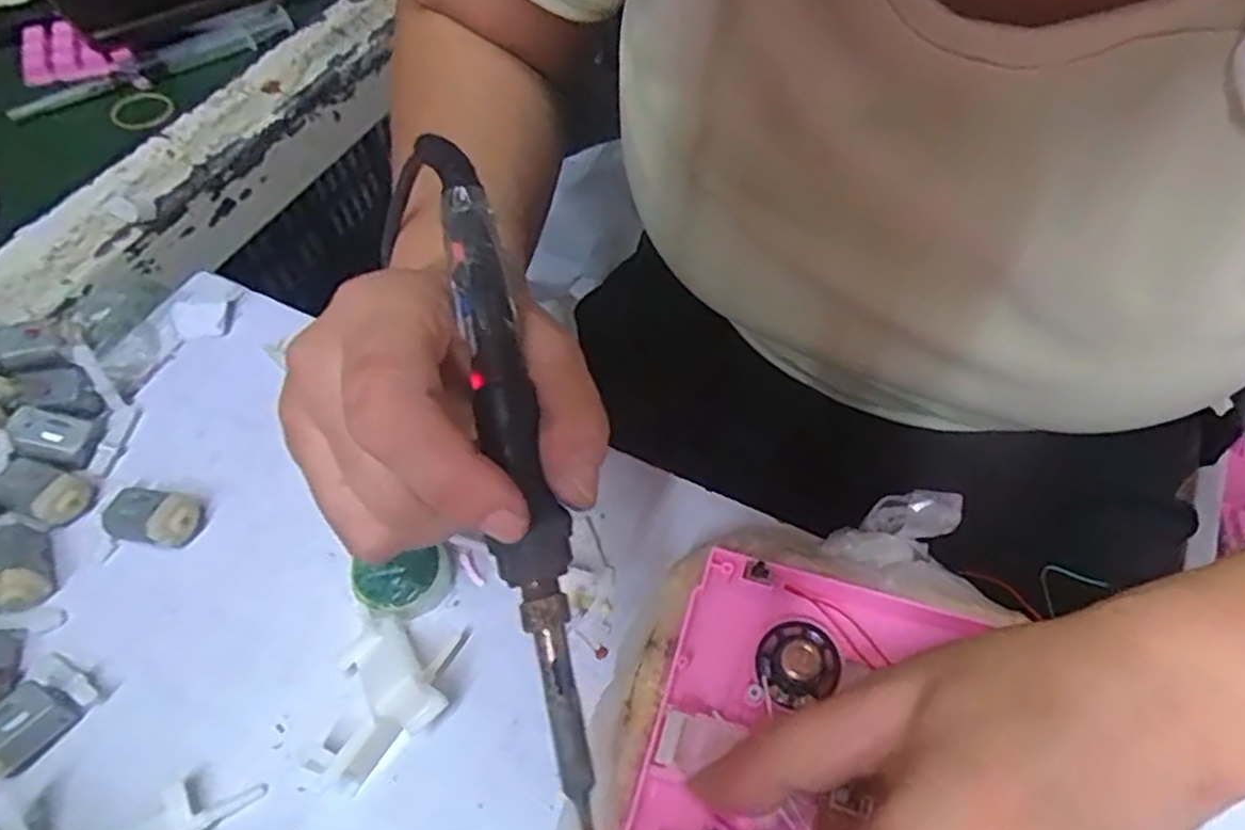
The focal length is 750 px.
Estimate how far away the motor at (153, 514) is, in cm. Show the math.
Edge pixels: (102, 511), (206, 524)
Real span ≈ 4.0 cm
Apparent span = √((206 − 102)² + (524 − 511)²) = 105 px
Depth = focal length × real span / apparent span = 750 × 4.0 / 105 = 28.6 cm
